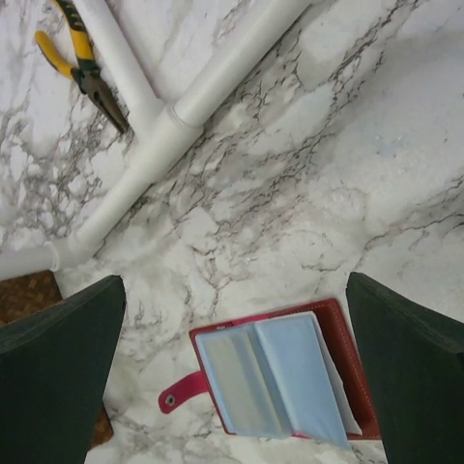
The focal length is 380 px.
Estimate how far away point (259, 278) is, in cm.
30.1
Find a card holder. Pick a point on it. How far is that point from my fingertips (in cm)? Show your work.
Where the fingertips would meet: pixel (234, 284), depth ≈ 14.9 cm
Card holder: pixel (248, 347), depth ≈ 30.8 cm
Forward = object depth - fingertip depth = 30.8 - 14.9 = 15.9 cm
Right of the fingertips ≈ 0.5 cm
Down from the fingertips ≈ 7.2 cm
Distance = sqrt(forward^2 + right^2 + down^2) = sqrt(15.9^2 + 0.5^2 + 7.2^2) = 17.5 cm
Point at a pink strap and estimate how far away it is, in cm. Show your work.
Location: (192, 384)
Edge pixels: (159, 405), (204, 379)
Span in pixels = sqrt((204 - 159)^2 + (405 - 379)^2) = 52 px
Physical span ≈ 4.7 cm
Depth = focal length * physical span / span in pixels = 380 * 4.7 / 52 = 34.3 cm
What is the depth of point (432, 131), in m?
0.21
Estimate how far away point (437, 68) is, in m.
0.20
